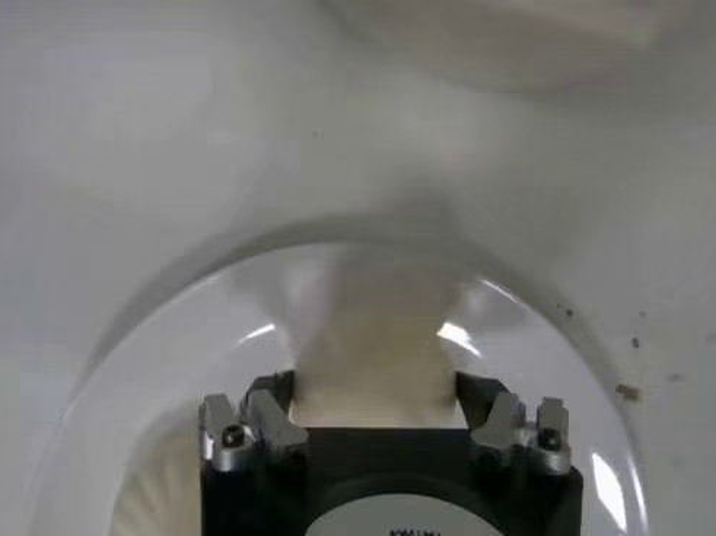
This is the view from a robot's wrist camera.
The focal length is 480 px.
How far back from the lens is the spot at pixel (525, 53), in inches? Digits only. 11.5
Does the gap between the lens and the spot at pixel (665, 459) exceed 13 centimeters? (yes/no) Yes
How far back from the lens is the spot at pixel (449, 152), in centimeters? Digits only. 28.4
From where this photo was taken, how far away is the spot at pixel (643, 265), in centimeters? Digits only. 28.7
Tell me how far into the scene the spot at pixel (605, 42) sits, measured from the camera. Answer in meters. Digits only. 0.297
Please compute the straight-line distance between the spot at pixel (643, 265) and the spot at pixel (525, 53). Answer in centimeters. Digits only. 14.7
